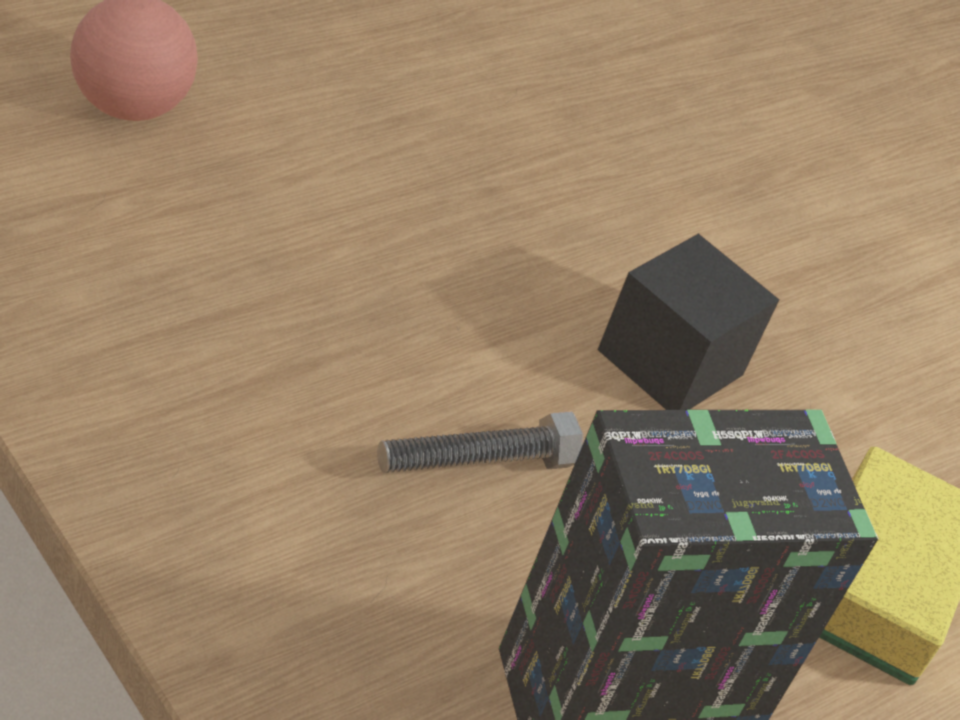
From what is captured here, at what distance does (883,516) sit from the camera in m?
0.912

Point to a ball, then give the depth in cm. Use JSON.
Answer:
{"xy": [133, 58], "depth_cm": 98.9}

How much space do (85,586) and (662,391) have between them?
313mm

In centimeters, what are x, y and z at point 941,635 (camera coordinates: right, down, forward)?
(20.9, 12.5, 86.8)

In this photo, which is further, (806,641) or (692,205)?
(692,205)

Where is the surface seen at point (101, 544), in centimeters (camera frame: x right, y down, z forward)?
(-16.5, 8.0, 83.7)

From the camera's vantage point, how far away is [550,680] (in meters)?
0.785

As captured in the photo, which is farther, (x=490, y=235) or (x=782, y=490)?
(x=490, y=235)

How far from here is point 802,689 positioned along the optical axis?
2.865ft

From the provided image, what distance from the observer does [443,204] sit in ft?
3.444

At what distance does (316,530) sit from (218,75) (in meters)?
0.326

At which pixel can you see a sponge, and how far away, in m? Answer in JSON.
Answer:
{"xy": [901, 569], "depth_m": 0.891}

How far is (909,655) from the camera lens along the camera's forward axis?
877mm

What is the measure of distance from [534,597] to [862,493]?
20.1 cm

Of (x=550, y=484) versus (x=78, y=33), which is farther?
(x=78, y=33)

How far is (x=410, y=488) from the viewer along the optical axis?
0.901 meters

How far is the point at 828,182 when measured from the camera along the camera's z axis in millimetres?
1147

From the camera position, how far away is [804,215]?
3.673 feet

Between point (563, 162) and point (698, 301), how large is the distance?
0.585 feet
